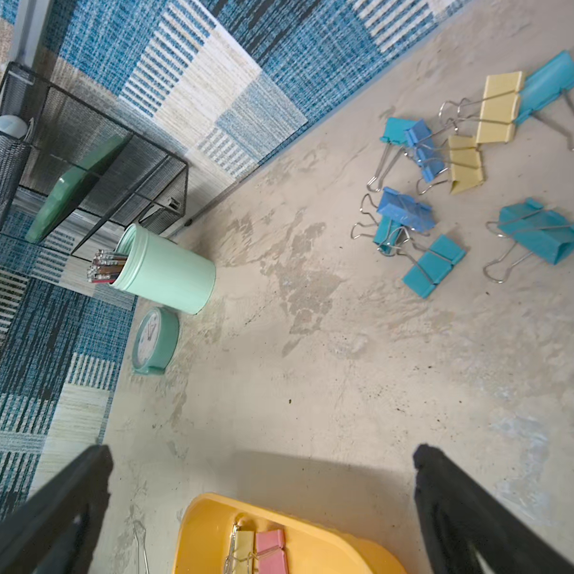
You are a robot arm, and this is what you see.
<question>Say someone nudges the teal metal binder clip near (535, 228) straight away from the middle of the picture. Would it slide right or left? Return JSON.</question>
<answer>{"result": "right"}</answer>
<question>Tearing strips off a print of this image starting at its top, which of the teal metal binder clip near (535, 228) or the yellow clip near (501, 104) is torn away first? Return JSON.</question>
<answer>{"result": "the yellow clip"}</answer>
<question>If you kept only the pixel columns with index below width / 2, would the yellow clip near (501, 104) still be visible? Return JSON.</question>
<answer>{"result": "no"}</answer>
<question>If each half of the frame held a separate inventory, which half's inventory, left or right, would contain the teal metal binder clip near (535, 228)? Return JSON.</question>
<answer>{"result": "right"}</answer>
